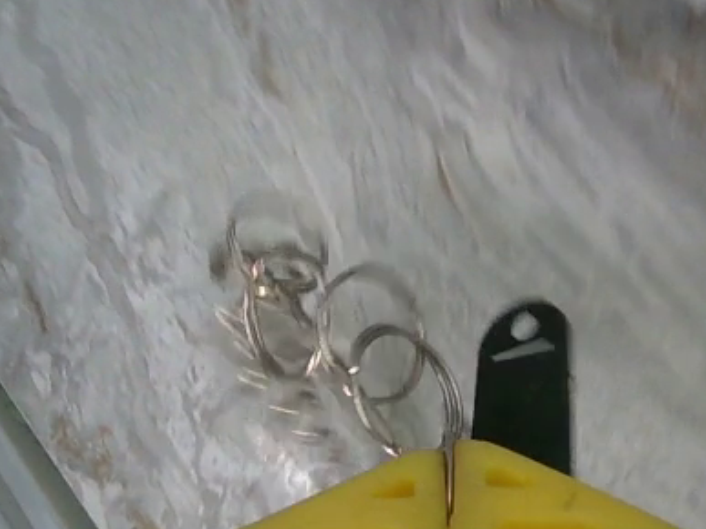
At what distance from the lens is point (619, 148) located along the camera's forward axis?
0.757ft

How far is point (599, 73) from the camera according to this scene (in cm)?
23.9

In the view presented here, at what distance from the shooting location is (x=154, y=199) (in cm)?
30.9

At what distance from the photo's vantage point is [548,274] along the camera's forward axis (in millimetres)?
232

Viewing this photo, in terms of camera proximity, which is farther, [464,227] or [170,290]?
[170,290]

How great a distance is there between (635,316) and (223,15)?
0.717 feet

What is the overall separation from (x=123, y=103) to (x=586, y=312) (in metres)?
0.225

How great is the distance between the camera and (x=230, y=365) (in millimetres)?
275

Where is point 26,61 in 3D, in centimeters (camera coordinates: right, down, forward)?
(-15.9, -10.1, 36.4)

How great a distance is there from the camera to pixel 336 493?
0.265 ft

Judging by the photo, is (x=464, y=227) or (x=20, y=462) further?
(x=20, y=462)

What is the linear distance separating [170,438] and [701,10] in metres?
0.246

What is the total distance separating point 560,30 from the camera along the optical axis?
0.817 feet

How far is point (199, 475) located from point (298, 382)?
4.9cm

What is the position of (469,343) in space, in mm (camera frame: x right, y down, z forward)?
(39, 26, 238)

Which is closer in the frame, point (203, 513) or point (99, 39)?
point (203, 513)

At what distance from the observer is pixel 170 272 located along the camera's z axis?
29.6cm

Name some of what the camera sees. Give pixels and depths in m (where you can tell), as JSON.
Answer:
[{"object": "grey marbled table", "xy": [92, 50], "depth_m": 0.347}, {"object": "thin silvery metal keyring", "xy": [449, 414]}]
